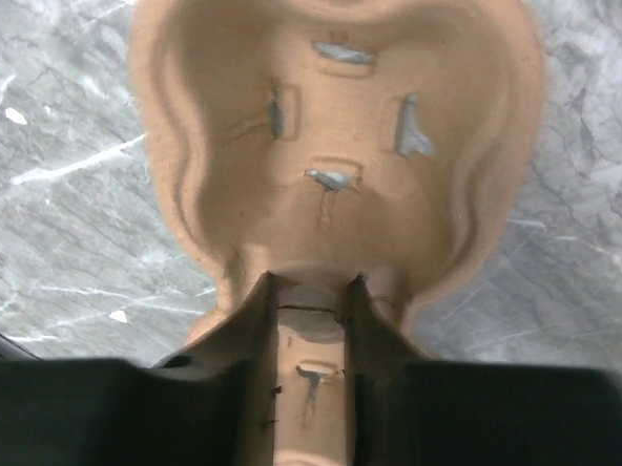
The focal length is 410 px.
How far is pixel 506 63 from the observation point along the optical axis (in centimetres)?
9.9

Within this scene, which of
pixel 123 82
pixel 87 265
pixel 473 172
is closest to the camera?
pixel 473 172

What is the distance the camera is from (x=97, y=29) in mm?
145

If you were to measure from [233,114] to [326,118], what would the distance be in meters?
0.03

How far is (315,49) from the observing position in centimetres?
12.5

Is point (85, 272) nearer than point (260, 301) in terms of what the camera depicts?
No

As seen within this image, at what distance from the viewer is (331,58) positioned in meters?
0.13

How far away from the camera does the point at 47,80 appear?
158mm

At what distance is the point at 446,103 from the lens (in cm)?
11.8

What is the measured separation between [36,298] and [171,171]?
0.16 m

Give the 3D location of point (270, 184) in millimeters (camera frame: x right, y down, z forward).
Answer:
(-14, -17, 146)

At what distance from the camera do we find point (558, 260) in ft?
0.55

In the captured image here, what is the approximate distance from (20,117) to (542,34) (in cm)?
19.4

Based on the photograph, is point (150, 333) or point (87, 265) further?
point (150, 333)

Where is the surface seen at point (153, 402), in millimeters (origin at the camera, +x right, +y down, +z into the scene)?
(-14, 15, 37)

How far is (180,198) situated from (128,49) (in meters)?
0.06

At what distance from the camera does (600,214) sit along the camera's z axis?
0.15m

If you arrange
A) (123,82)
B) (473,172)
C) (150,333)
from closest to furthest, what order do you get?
(473,172), (123,82), (150,333)

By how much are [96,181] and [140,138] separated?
0.03 metres

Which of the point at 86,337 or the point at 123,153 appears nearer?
the point at 123,153

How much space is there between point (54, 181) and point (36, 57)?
0.05 metres

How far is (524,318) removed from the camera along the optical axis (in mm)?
185

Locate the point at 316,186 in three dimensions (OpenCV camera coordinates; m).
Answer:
(0.002, -0.017, 0.148)
